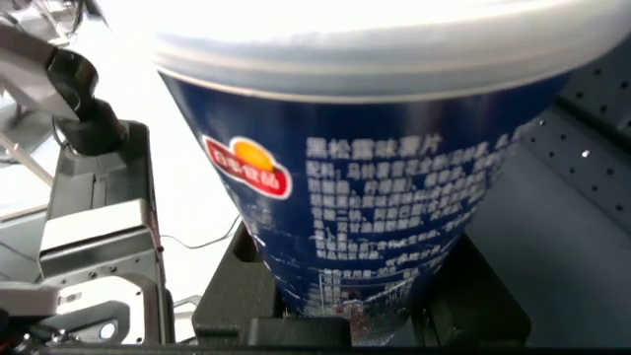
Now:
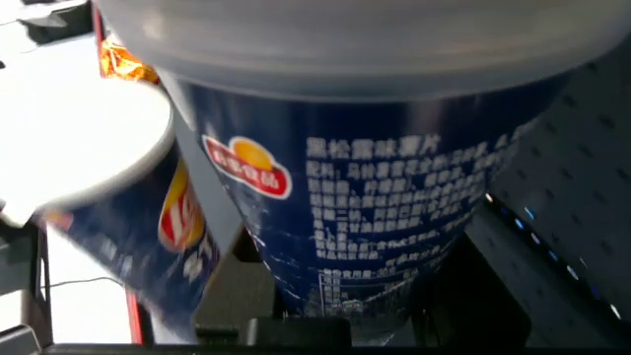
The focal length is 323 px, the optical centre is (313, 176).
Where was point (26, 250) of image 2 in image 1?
[140, 171]
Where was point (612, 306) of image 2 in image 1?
out of view
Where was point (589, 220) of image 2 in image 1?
out of view
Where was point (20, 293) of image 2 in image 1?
[139, 201]
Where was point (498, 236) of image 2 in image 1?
[593, 152]
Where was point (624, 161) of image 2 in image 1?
out of view
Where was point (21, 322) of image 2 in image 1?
[142, 223]
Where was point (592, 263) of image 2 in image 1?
out of view
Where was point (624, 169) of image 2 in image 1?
out of view
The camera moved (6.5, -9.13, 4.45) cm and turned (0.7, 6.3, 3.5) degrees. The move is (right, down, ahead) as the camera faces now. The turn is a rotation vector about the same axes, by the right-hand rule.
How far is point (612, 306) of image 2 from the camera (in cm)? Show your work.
Match in image 1: out of view, so can't triangulate
Estimated depth ≈ 24.8 cm
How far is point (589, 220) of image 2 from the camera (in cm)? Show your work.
Match in image 1: out of view, so can't triangulate
Estimated depth ≈ 24.2 cm
